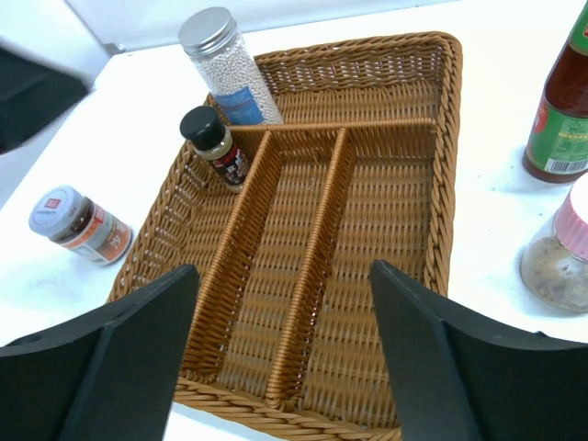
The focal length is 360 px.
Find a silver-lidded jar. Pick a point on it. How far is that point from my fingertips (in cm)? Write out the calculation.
Where the fingertips would meet: pixel (283, 270), depth ≈ 14.9 cm
Silver-lidded jar: pixel (209, 36), depth ≈ 33.0 cm
Forward = object depth - fingertip depth = 33.0 - 14.9 = 18.1 cm
Right of the fingertips ≈ -7.5 cm
Down from the fingertips ≈ -19.2 cm
Distance = √(forward² + right² + down²) = √(18.1² + (-7.5)² + (-19.2)²) = 27.4 cm
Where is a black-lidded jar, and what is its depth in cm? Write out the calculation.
Location: (203, 129)
Opposite edges: (206, 158), (232, 136)
Size in the image = √((232 - 206)² + (158 - 136)²) = 34 px
Real size ≈ 3.4 cm
Distance = focal length × real size / size in the image = 360 × 3.4 / 34 = 36.0 cm
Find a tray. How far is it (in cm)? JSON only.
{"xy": [347, 188], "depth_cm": 36.9}
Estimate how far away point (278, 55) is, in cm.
44.5
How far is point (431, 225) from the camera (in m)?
0.271
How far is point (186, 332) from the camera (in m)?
0.134
